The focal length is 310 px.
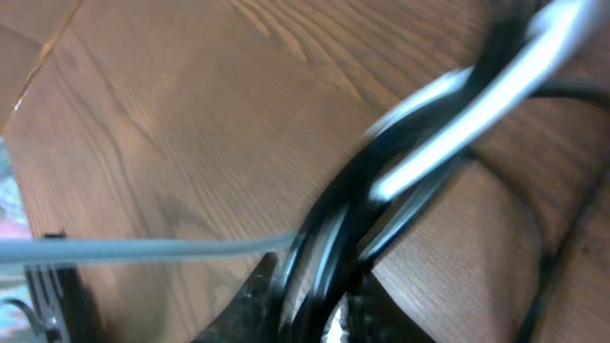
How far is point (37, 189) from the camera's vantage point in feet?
1.621

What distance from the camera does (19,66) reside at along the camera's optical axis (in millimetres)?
578

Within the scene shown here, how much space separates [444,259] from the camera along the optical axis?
0.685ft

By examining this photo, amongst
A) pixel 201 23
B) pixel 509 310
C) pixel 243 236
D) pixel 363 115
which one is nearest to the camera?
pixel 509 310

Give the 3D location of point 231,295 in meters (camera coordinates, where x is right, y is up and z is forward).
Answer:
(-0.065, -0.115, 0.281)

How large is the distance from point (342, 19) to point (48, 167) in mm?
509

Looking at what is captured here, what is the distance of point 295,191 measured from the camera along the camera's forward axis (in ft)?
0.898

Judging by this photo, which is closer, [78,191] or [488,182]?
[488,182]

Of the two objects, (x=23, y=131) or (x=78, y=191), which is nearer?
(x=78, y=191)

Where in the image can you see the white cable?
(448, 143)

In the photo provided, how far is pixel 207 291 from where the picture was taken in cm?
29.4

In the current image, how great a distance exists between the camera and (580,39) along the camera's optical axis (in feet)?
0.656

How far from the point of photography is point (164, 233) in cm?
33.8

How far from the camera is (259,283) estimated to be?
0.074 meters

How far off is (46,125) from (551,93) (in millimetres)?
688

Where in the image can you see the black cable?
(334, 224)

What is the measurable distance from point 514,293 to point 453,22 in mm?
200

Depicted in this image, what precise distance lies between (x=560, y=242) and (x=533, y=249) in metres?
0.015

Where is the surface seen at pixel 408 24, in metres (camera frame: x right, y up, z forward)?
(0.089, 0.123, 0.258)
